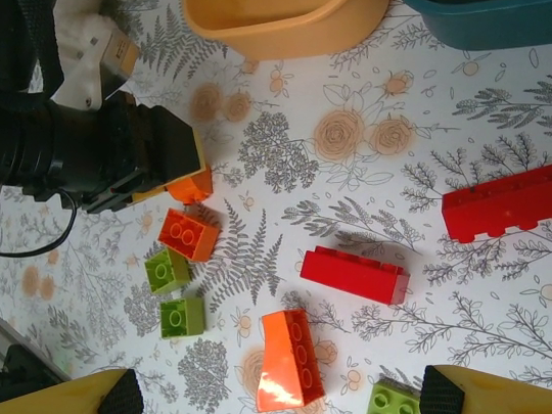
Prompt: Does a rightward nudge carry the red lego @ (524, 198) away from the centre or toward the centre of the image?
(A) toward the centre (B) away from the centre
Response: (B) away from the centre

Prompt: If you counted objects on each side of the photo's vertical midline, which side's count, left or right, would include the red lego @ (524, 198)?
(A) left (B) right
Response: (B) right

